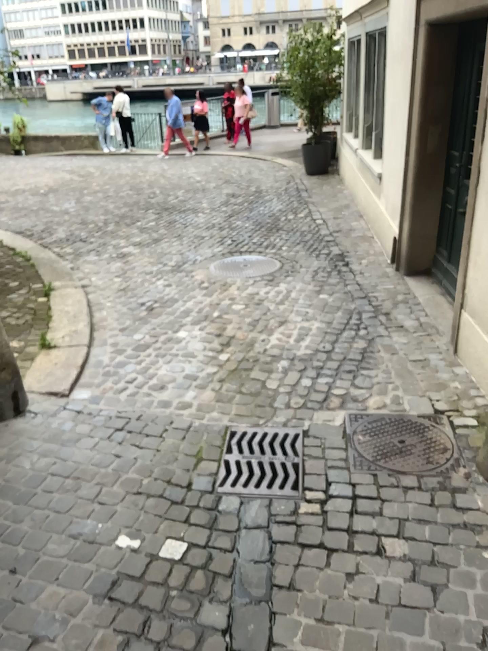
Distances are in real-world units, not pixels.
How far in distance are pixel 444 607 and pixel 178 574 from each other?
2.91 feet

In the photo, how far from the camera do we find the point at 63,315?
13.5 ft

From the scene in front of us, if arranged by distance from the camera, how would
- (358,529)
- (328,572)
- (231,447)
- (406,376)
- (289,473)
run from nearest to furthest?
1. (328,572)
2. (358,529)
3. (289,473)
4. (231,447)
5. (406,376)

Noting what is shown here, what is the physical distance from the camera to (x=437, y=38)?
157 inches

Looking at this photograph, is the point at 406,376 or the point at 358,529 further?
the point at 406,376

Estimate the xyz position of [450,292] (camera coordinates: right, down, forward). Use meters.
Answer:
(1.70, -0.21, 4.48)

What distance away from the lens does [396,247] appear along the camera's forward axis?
4.84 meters

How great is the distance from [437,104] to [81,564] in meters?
3.95

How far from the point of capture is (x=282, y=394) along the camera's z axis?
314 centimetres

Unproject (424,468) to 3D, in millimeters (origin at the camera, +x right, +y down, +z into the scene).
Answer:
(816, 671, 2459)

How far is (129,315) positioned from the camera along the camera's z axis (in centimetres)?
418

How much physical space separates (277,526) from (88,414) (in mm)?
1274

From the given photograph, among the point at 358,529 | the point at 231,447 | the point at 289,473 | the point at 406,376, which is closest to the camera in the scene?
the point at 358,529

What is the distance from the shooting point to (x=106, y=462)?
8.22ft

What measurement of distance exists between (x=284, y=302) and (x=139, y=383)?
1507 millimetres

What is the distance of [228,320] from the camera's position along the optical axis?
4.04 m

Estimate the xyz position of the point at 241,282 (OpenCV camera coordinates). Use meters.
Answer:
(-0.01, -0.31, 4.68)

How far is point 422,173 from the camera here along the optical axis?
4.41m

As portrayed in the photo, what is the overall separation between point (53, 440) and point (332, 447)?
136cm

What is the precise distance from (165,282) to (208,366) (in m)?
1.50

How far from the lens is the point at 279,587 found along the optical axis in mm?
1861

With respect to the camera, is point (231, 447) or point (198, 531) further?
point (231, 447)

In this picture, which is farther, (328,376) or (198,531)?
(328,376)
